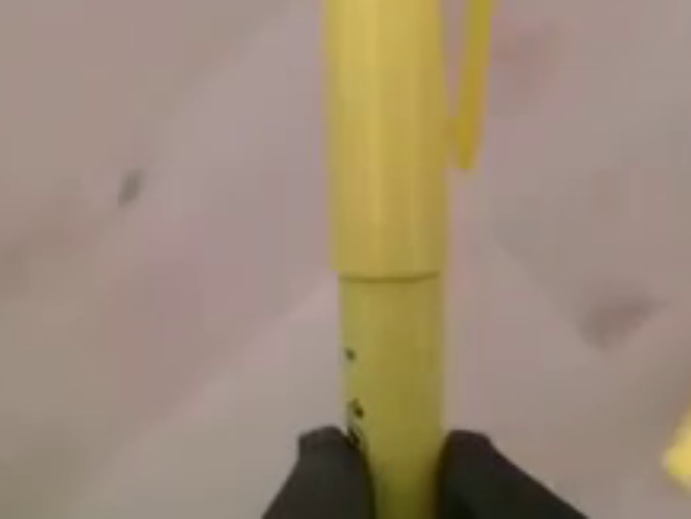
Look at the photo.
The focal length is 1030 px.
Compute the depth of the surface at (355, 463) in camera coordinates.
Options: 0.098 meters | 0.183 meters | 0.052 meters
0.098 meters
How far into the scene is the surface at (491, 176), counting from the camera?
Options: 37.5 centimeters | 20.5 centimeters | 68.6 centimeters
20.5 centimeters
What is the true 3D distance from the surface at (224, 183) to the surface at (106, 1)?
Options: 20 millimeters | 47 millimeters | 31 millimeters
47 millimeters
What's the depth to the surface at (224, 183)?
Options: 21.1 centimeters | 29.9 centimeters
21.1 centimeters
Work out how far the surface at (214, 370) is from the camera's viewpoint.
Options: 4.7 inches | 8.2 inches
8.2 inches
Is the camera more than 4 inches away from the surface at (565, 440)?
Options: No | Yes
Yes
